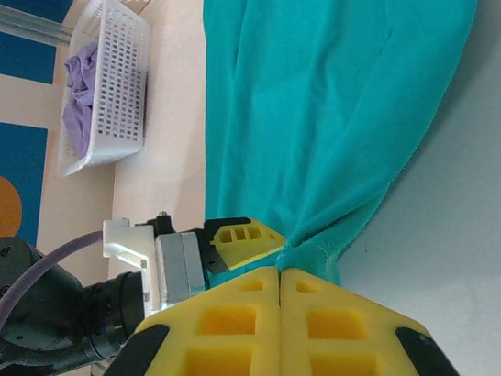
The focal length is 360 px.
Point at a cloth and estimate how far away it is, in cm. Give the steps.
Pixel: (80, 66)
Endpoints: (74, 150), (82, 47)
Span in pixels = sqrt((82 - 74)^2 + (150 - 47)^2) = 103 px
Actual span: about 21.5 cm
Depth = focal length * actual span / span in pixels = 360 * 21.5 / 103 = 75.1 cm
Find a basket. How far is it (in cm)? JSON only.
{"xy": [106, 22], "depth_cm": 65.3}
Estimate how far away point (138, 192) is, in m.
0.695
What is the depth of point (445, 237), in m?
0.255
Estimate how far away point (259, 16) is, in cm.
42.9
